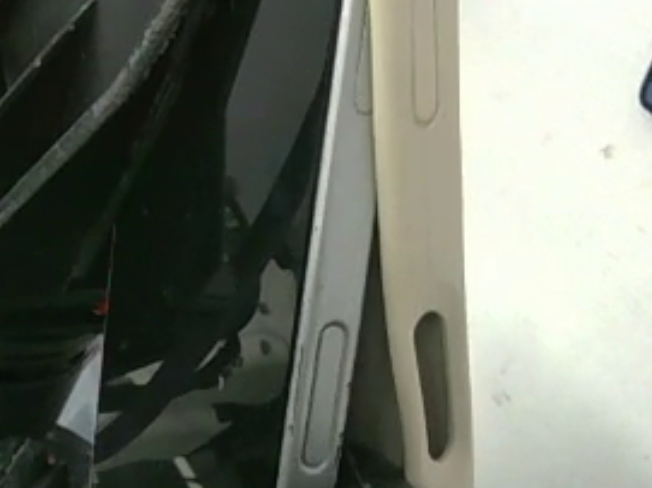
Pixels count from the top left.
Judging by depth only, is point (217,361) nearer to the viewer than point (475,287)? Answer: Yes.
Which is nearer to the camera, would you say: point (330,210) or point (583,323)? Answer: point (330,210)
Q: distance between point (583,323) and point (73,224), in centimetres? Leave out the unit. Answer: 30.4
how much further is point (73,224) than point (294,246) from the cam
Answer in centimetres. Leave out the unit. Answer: 4.7
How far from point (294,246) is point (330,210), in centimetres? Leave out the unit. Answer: 1.1
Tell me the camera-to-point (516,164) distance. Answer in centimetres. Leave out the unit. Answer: 52.1
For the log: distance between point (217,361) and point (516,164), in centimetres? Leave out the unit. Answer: 40.1
